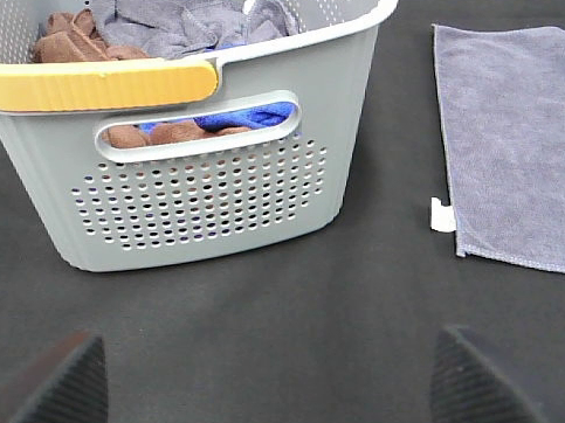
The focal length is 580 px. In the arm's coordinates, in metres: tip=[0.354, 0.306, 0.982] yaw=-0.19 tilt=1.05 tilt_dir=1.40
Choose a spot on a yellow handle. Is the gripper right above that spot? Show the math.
Yellow handle: pixel (112, 85)
Spot straight below the gripper: below the picture
Error right in the picture ≈ -0.080 m
Error up in the picture ≈ 0.188 m
Picture right, in the arm's axes = (cos(yaw), sin(yaw)) = (cos(-0.19), sin(-0.19)) = (0.982, -0.189)
Picture up, in the arm's axes = (-sin(yaw), cos(yaw)) = (0.189, 0.982)
Move = error right × picture right + error up × picture up = -0.080 × (0.982, -0.189) + 0.188 × (0.189, 0.982) = (-0.043, 0.200) m
New position = tip + move = (0.354, 0.306) + (-0.043, 0.200) = (0.311, 0.506) m
Length of the move = √((-0.043)² + 0.200²) = 0.205 m
Lined up (within 0.02 m)? 0.205 ≥ 0.02, so no
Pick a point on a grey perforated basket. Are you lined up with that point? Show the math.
Grey perforated basket: pixel (185, 202)
Spot straight below the gripper: below the picture
Error right in the picture ≈ -0.057 m
Error up in the picture ≈ 0.202 m
Picture right, in the arm's axes = (cos(yaw), sin(yaw)) = (cos(-0.19), sin(-0.19)) = (0.982, -0.189)
Picture up, in the arm's axes = (-sin(yaw), cos(yaw)) = (0.189, 0.982)
Move = error right × picture right + error up × picture up = -0.057 × (0.982, -0.189) + 0.202 × (0.189, 0.982) = (-0.018, 0.209) m
New position = tip + move = (0.354, 0.306) + (-0.018, 0.209) = (0.336, 0.515) m
Length of the move = √((-0.018)² + 0.209²) = 0.210 m
Lined up (within 0.02 m)? 0.210 ≥ 0.02, so no
